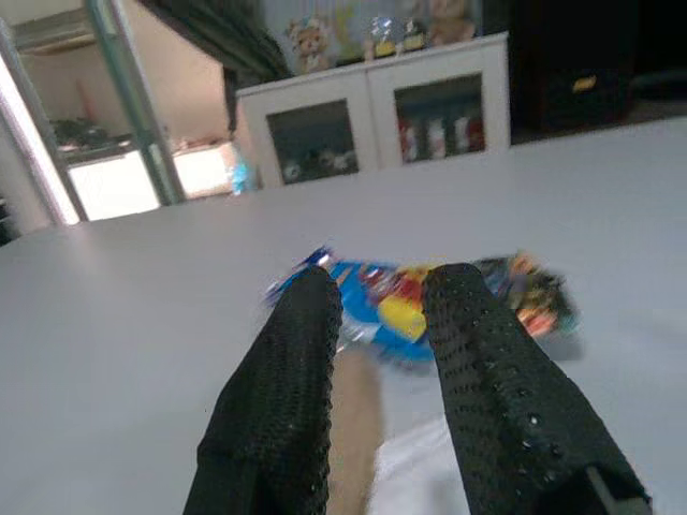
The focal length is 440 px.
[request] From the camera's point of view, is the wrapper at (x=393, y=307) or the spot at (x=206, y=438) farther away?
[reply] The wrapper at (x=393, y=307).
